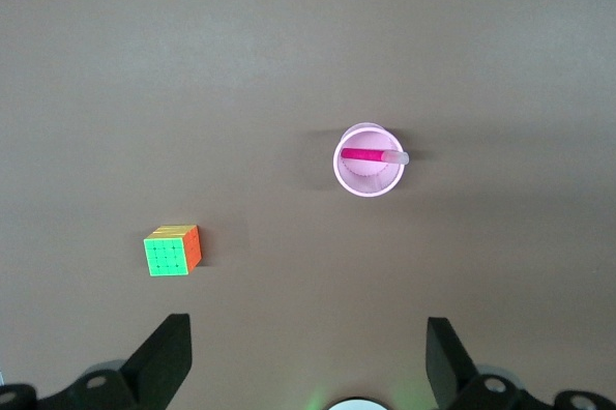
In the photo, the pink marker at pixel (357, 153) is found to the right of the gripper.
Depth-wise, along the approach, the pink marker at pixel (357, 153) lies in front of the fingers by 399 millimetres.
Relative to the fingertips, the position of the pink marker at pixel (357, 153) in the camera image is higher.
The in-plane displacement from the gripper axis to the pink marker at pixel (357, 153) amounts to 42 millimetres right and 76 millimetres up.
